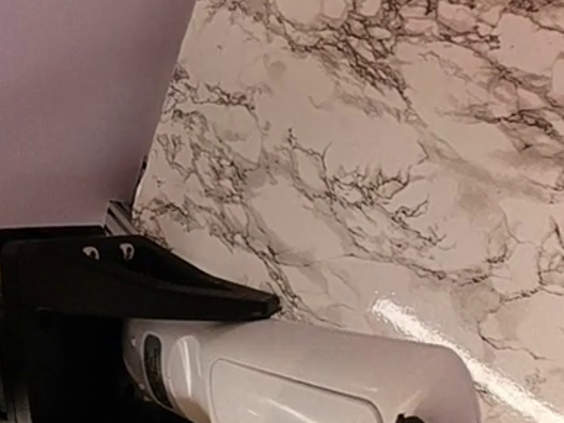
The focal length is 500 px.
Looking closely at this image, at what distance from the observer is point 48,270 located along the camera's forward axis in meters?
0.147

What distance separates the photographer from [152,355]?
0.545ft

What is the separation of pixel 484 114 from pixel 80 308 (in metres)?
0.317

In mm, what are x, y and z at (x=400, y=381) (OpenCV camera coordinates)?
(26, 37, 103)

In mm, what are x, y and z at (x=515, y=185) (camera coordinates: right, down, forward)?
(169, -17, 338)

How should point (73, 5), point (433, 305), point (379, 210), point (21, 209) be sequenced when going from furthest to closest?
1. point (21, 209)
2. point (73, 5)
3. point (379, 210)
4. point (433, 305)

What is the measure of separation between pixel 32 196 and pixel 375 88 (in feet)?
1.720

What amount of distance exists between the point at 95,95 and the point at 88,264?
58.4cm

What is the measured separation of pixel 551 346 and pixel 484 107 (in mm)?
182

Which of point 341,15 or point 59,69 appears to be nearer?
point 341,15

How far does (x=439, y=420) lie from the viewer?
9.9cm

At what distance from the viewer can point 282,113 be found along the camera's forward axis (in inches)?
19.99

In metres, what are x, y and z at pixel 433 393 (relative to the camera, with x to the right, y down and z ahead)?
(0.033, 0.039, 0.100)

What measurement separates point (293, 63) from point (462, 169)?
0.711 feet

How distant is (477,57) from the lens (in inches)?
14.11

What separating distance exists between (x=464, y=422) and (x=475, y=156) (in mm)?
293

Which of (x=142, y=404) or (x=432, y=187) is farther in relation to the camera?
(x=432, y=187)

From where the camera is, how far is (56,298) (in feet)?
0.481

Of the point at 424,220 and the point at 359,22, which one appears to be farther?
the point at 359,22

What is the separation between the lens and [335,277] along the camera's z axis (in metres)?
0.451

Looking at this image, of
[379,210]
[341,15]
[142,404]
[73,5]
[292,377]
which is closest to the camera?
[292,377]

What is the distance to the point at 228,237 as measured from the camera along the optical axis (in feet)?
1.839

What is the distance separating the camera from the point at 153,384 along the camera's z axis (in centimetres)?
16.8
